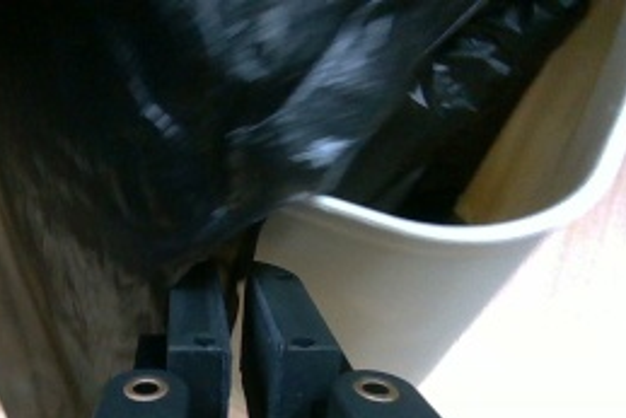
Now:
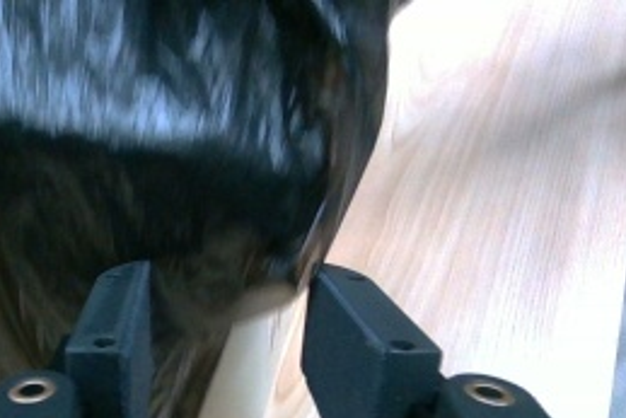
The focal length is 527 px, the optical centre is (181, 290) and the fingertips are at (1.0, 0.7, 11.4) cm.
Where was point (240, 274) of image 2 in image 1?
[543, 172]
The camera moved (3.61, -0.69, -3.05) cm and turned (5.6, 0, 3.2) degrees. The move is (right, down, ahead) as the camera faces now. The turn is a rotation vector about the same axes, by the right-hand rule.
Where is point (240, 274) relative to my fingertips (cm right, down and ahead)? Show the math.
Same point in image 1: (543, 172)
Lens distortion: small
With the camera's turn undone = (543, 172) rotated by (-5.6, 0, -3.2) degrees = (531, 206)
Parallax in x = 531 − 240 = 291 px
Pixels from centre = 531 − 181 = 350 px
Depth = (focal length × move right − pixels from centre × move ahead) / parallax = (527 × 3.61 − 350 × (-3.05)) / 291 = (1902.47 − (-1067.5)) / 291 = 2969.97 / 291 = 10.2 cm
Right of the camera = (x − centre x) × depth / focal length = (240 − 181) × 10.2 / 527 = 1.1 cm
Down from the camera = (y − centre y) × depth / focal length = (274 − 290) × 10.2 / 527 = -0.3 cm
From the fingertips = (right, down, depth) − fingertips = (1.1, -0.3, 10.2) − (1.0, 0.7, 11.4) = (0.1, -1.0, -1.2) cm
Would the fingertips close on that exact spot? maybe
